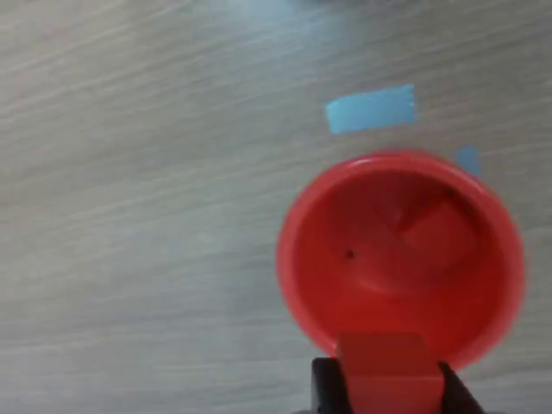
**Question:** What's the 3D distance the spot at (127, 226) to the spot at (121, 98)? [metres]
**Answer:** 0.076 metres

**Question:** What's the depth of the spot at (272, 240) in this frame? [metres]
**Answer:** 0.298 metres

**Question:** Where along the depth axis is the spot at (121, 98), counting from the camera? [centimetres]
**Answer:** 29.8 centimetres

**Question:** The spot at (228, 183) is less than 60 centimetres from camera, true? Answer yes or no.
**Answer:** Yes

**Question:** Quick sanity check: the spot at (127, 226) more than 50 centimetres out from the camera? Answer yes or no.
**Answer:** No

